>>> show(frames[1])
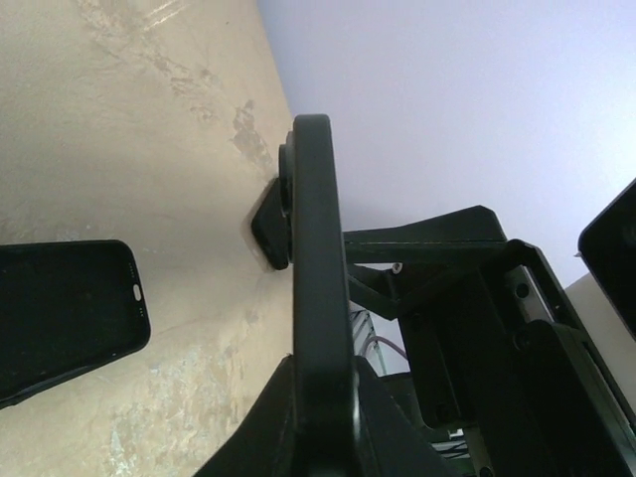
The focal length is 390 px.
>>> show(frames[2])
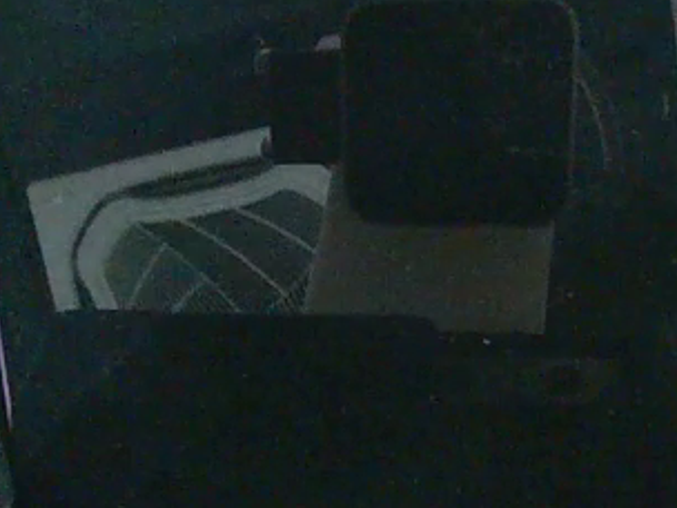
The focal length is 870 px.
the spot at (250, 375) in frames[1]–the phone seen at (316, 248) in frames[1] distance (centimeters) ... 33
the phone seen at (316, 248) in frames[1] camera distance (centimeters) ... 8
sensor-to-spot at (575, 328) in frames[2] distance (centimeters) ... 9
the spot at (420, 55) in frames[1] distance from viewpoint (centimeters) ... 68
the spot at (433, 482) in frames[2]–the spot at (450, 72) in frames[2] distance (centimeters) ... 4
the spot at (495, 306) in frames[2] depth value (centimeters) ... 9
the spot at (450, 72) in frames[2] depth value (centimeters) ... 9
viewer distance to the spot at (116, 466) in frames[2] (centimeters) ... 10
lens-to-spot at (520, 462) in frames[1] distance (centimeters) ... 13
